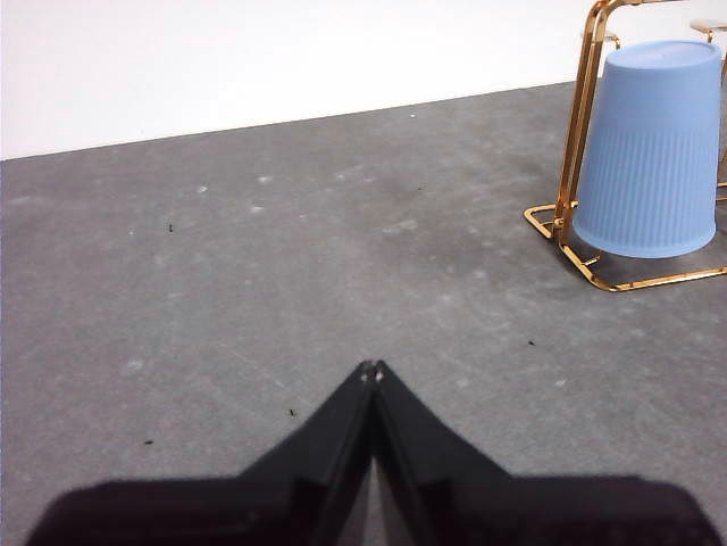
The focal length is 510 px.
Tell me the distance from the camera to the spot at pixel (496, 320). Answer in cm.
Approx. 33.4 cm.

closest to cam between the spot at pixel (91, 484) and the spot at pixel (274, 303)?
The spot at pixel (91, 484).

From where the camera stands, is the spot at pixel (13, 440) or the spot at pixel (240, 312) closer?
The spot at pixel (13, 440).

how far away is the spot at pixel (491, 403) from the camera in this shot
Answer in cm.
Approx. 27.8 cm.

Find the depth of the spot at pixel (606, 272). Answer in cm.
Approx. 36.8 cm.

I'd like to know the distance between the spot at pixel (91, 484) and the spot at pixel (496, 320). Answer in cm.
Approx. 24.4 cm.

How far apart are the spot at pixel (13, 440) and the spot at pixel (491, 403) in real space, point to point? Answer in cm.
Approx. 25.8 cm.

